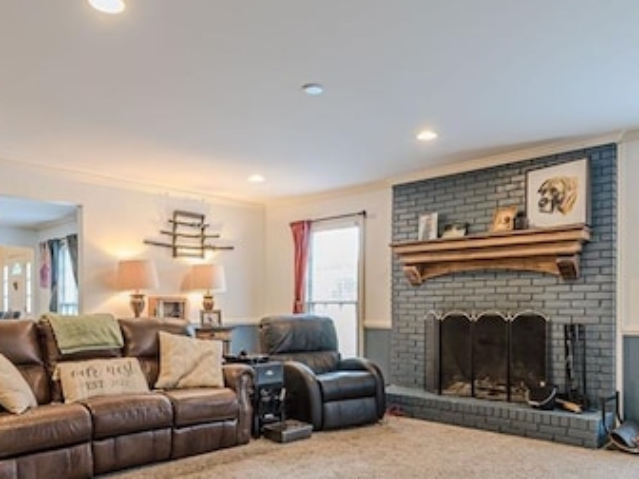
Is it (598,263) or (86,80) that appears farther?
(598,263)

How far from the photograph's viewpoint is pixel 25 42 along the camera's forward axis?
317cm

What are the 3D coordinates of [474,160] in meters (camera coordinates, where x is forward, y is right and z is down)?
(5.76, 1.51, -0.75)

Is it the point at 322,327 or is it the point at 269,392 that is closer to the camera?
the point at 269,392

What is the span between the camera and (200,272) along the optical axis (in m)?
6.69

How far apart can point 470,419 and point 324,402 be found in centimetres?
135

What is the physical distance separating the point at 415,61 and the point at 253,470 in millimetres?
2774

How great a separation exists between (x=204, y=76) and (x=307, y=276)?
3.96m

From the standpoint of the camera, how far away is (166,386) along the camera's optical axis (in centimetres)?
428

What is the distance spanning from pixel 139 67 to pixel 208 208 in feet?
12.6

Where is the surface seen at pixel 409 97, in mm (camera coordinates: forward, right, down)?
(4058, 612, -952)

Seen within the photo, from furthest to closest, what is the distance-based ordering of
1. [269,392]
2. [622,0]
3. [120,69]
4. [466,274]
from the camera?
[466,274]
[269,392]
[120,69]
[622,0]

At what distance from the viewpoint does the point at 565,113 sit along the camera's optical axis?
4406mm

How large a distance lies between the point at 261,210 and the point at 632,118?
4642 millimetres

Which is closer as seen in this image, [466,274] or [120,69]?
[120,69]

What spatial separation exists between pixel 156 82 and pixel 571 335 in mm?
3906

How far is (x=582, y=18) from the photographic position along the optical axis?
118 inches

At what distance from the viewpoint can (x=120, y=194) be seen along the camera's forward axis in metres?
6.41

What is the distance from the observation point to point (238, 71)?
360cm

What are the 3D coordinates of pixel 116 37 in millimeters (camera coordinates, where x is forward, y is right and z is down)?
(3117, -1065, -1051)

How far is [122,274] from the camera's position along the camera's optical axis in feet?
19.9

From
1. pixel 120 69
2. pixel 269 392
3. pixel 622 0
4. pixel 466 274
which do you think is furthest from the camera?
pixel 466 274

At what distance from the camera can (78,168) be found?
592 cm
